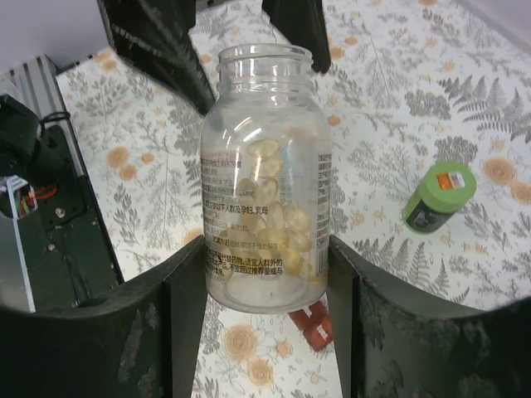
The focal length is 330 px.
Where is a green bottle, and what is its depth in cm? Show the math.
Position in the image: (449, 184)
Edges: (421, 180), (454, 212)
Span in the image = √((454 − 421)² + (212 − 180)²) = 46 px
Physical span ≈ 4.8 cm
Distance = focal length × physical span ÷ span in the image = 330 × 4.8 ÷ 46 = 34.4 cm
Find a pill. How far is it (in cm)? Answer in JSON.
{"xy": [297, 217], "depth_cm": 11.2}
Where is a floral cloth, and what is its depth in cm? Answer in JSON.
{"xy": [425, 87], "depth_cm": 50.9}
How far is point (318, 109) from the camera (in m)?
0.120
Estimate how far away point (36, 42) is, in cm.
65.1
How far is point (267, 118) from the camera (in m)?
0.107
